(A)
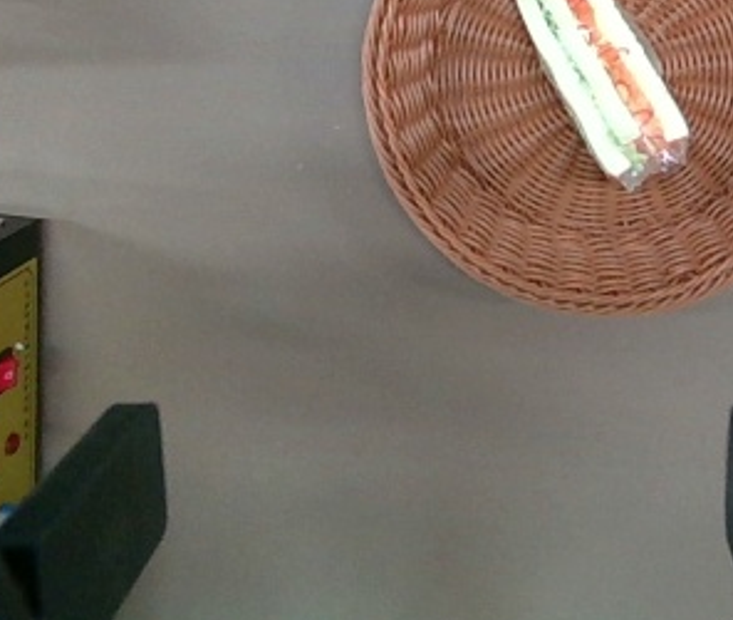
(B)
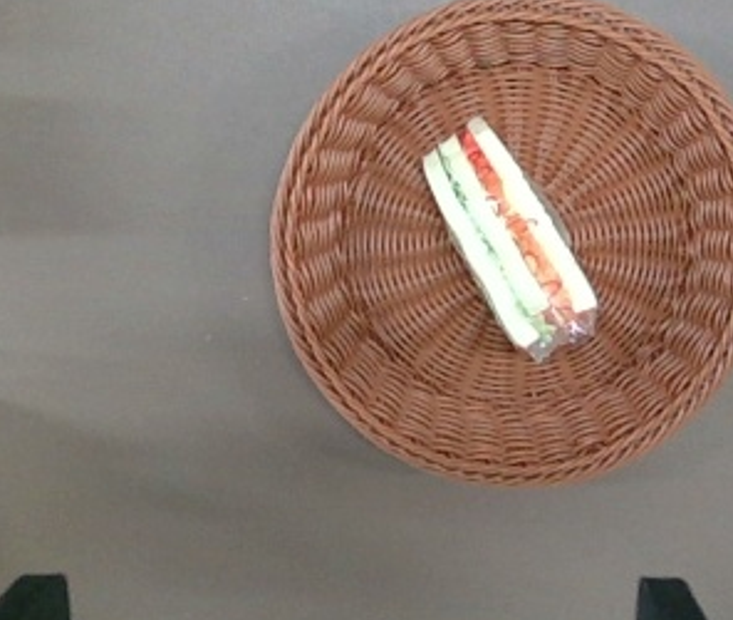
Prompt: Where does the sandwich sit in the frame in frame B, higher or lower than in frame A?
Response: lower

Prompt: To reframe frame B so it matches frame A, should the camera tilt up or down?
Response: down

